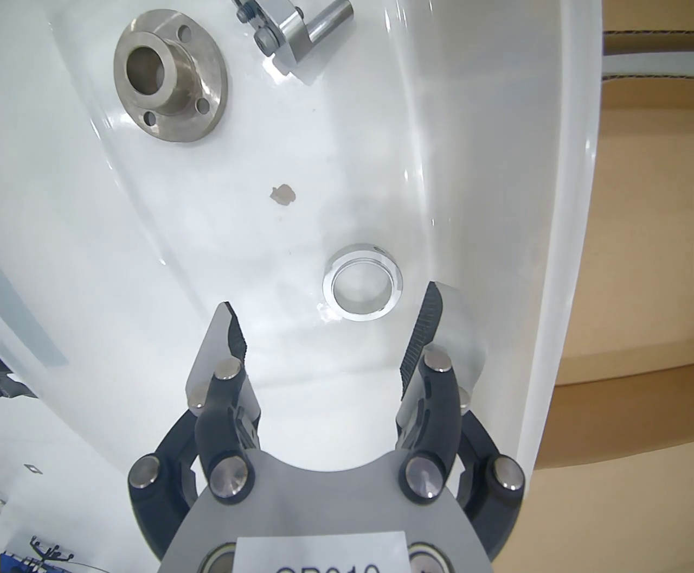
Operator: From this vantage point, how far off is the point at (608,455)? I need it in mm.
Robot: 161 millimetres
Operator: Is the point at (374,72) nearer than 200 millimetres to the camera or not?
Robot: yep
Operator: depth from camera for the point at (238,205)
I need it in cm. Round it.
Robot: 16 centimetres
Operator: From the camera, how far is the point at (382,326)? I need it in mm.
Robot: 192 millimetres
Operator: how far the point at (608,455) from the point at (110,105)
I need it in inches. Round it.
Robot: 15 inches
